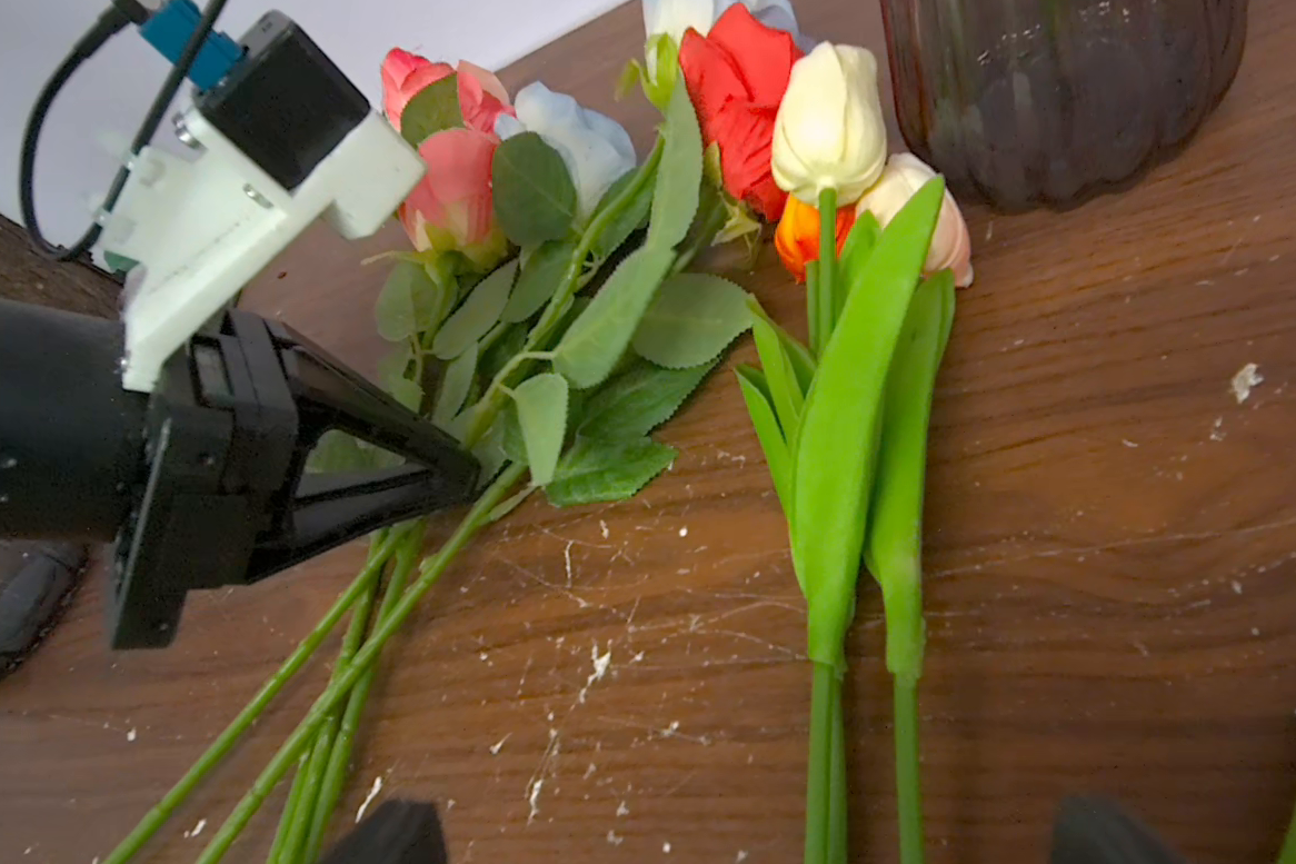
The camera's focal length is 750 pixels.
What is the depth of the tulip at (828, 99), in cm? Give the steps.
Actual span ≈ 4.2 cm
Opposite edges: (828, 43), (828, 190)
Apparent span = 190 - 43 = 147 px
Distance = focal length × actual span / apparent span = 750 × 4.2 / 147 = 21.4 cm
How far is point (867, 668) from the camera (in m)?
0.192
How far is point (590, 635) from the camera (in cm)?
24.0
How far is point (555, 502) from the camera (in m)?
0.278
